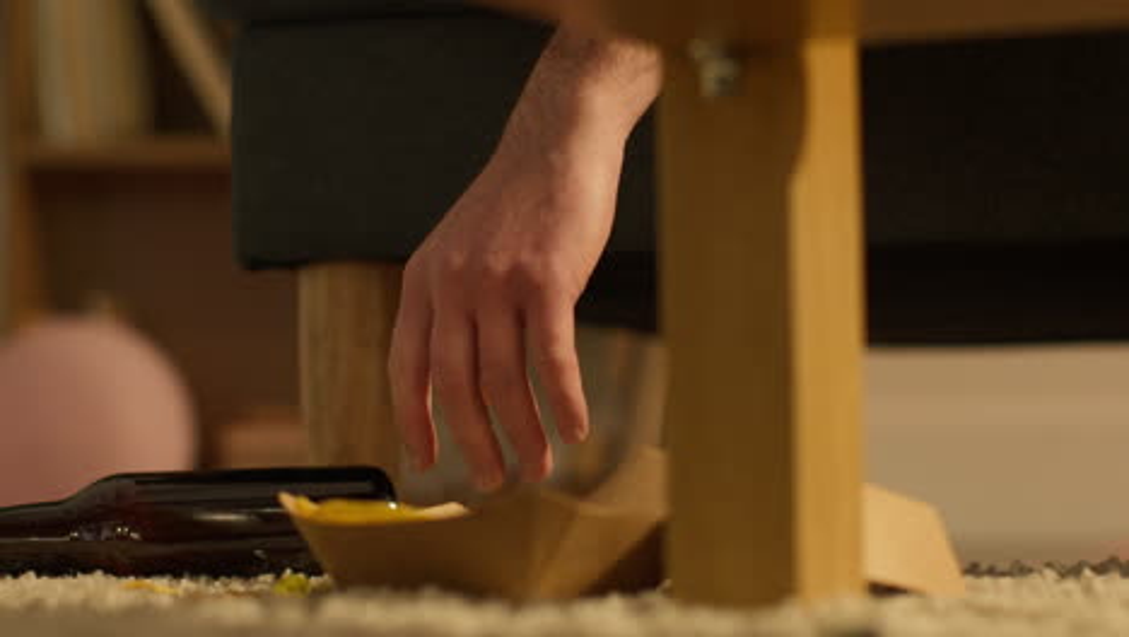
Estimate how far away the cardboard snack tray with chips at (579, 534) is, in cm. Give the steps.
Opposite edges: (299, 530), (938, 517)
Physical size: about 26.2 cm
Apparent size = sqrt((938 - 299)^2 + (530 - 517)^2) = 639 px
Focal length: about 3290 px
Distance = focal length * physical size / apparent size = 3290 * 26.2 / 639 = 134.9 cm
